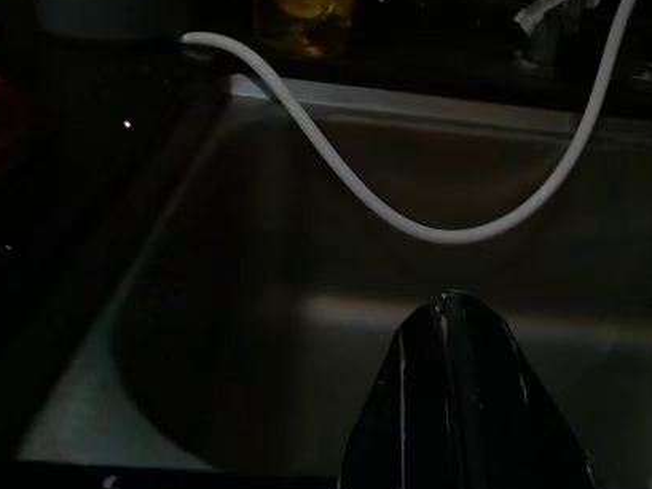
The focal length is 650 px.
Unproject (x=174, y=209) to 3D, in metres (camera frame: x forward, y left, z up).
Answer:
(0.346, 0.079, 0.019)

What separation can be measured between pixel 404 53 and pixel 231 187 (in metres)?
0.21

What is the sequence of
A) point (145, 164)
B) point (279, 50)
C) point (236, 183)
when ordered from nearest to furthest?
point (145, 164), point (236, 183), point (279, 50)

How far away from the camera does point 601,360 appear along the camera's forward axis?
1.803 feet

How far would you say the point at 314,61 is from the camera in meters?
0.51

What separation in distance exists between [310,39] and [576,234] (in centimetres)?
27.9

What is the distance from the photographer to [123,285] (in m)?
0.28

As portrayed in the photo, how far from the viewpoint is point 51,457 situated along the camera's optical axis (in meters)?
0.19

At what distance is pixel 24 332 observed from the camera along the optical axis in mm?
214

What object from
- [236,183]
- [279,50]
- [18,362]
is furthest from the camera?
[279,50]

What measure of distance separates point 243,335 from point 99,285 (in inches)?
9.68

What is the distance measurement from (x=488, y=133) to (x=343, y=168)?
124 mm

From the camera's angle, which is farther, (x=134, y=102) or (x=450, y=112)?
(x=450, y=112)

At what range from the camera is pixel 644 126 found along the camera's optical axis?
513 mm

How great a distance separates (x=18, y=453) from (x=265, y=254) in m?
0.32

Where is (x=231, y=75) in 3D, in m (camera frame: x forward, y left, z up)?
(0.507, 0.073, 0.132)

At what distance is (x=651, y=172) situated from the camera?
1.664ft

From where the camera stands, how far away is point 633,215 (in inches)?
20.61

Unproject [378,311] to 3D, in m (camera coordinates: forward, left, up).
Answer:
(0.554, -0.046, -0.057)

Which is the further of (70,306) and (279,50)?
(279,50)

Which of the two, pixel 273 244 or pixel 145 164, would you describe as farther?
pixel 273 244

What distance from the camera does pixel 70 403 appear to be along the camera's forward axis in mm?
215

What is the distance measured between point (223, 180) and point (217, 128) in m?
0.04
